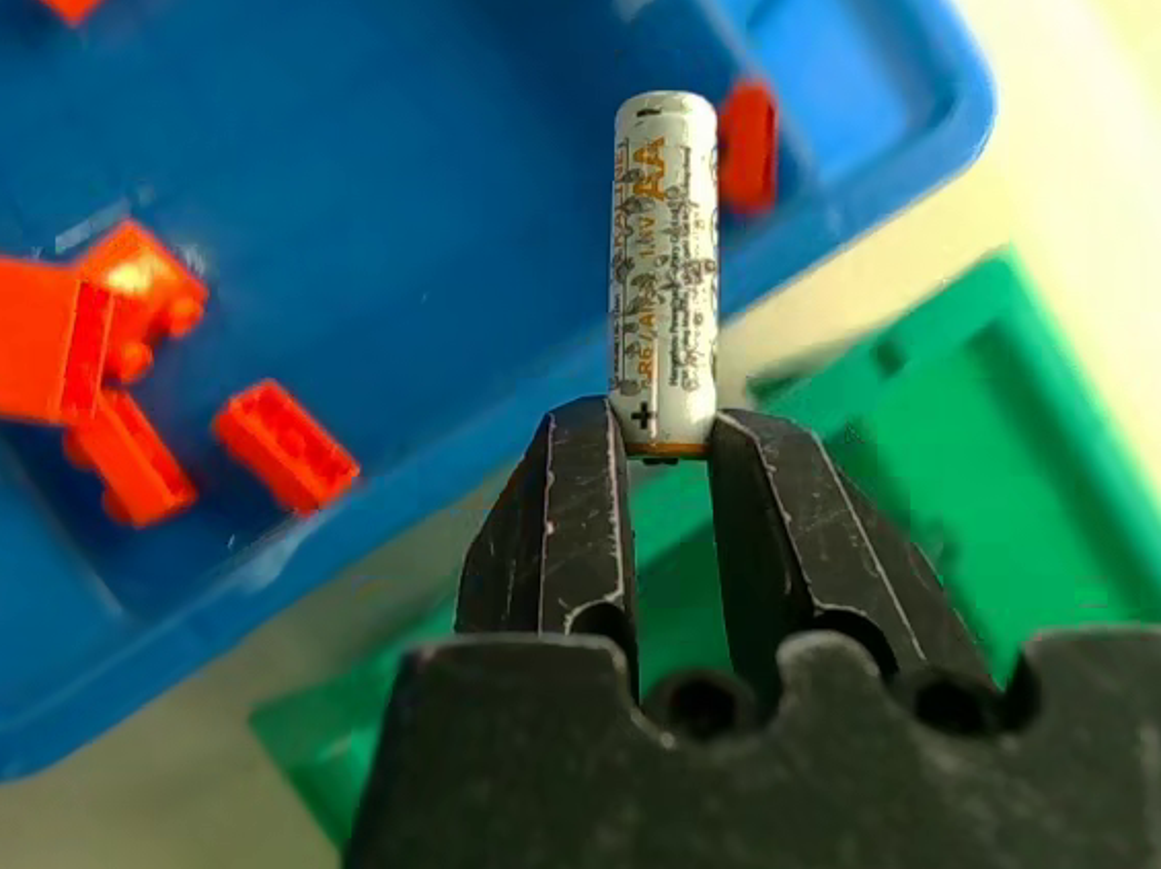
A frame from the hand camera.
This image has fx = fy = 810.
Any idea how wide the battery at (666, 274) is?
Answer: Around 15 mm, I'd say.
